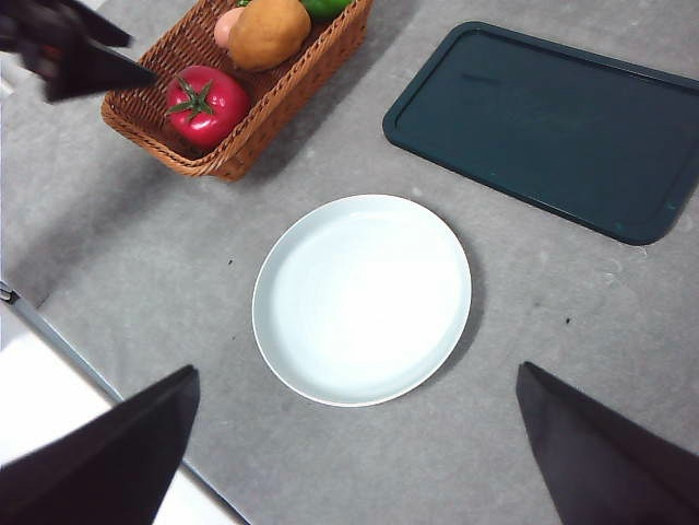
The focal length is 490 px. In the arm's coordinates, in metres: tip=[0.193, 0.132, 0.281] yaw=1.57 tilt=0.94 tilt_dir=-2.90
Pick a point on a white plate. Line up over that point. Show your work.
White plate: at (364, 296)
Spot straight below the gripper: (468, 489)
Offset right in the image: about -0.071 m
Offset up in the image: about 0.147 m
Image right, in the arm's axes = (cos(yaw), sin(yaw)) = (cos(1.57), sin(1.57)) = (0.001, 1.000)
Image up, in the arm's axes = (-sin(yaw), cos(yaw)) = (-1.000, 0.001)
Move = offset right * image right + offset up * image up = -0.071 * (0.001, 1.000) + 0.147 * (-1.000, 0.001) = (-0.147, -0.071) m
New position = tip + move = (0.193, 0.132) + (-0.147, -0.071) = (0.046, 0.061) m
Distance to move = sqrt((-0.147)^2 + (-0.071)^2) = 0.163 m
Lined up to begin with (within 0.02 m)? 0.163 >= 0.02, so no
